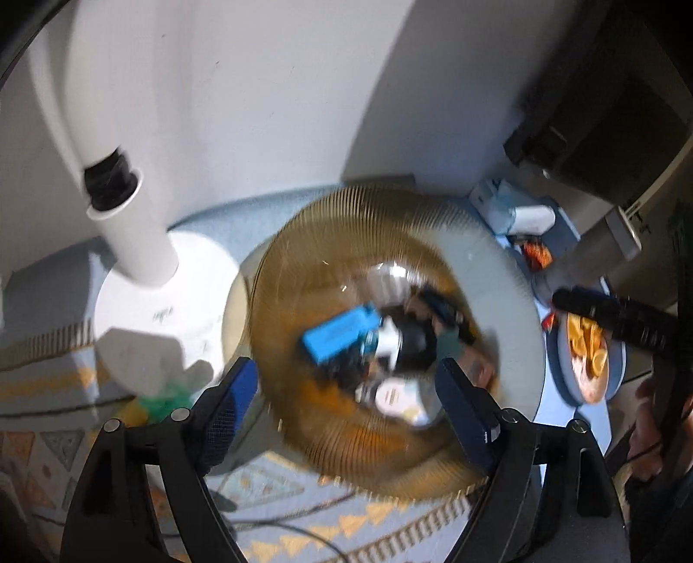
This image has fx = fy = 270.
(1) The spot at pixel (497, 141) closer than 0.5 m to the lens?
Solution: yep
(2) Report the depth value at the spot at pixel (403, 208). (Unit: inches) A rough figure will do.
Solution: 11 in.
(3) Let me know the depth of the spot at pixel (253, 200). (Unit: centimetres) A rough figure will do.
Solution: Looks like 26 cm.
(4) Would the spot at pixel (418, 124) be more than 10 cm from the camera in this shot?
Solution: yep
